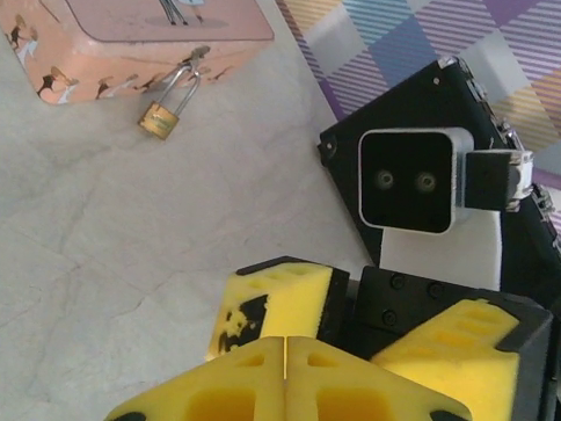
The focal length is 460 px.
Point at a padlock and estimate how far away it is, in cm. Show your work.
Position in the image: (158, 120)
Edges: (152, 132), (194, 63)
Span in the image = sqrt((194 - 152)^2 + (132 - 63)^2) = 81 px
Actual span: about 7.6 cm
Depth = focal length * actual span / span in the image = 460 * 7.6 / 81 = 43.2 cm
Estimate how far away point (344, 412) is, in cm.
7.1
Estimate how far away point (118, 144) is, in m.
0.40
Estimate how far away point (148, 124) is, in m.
0.42
